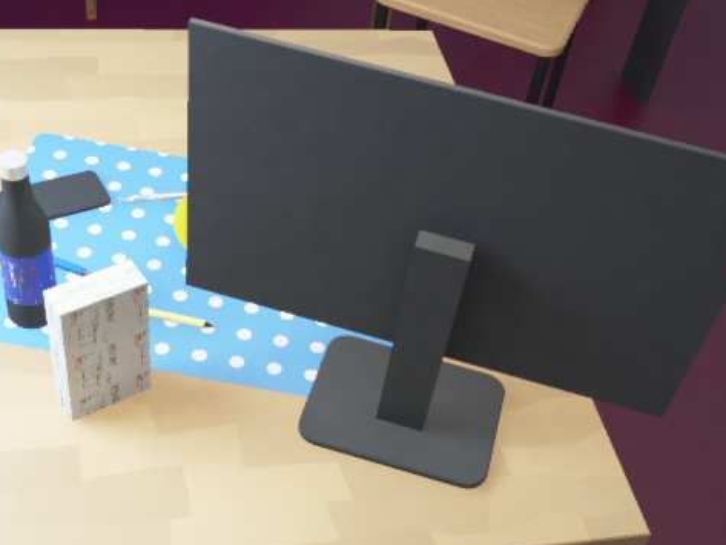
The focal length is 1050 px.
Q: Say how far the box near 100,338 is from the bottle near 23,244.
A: 149 mm
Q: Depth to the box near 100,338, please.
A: 1084 mm
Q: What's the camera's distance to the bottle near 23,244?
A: 1139 mm
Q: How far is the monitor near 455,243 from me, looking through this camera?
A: 1014 mm
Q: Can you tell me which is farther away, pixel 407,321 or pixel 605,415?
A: pixel 605,415
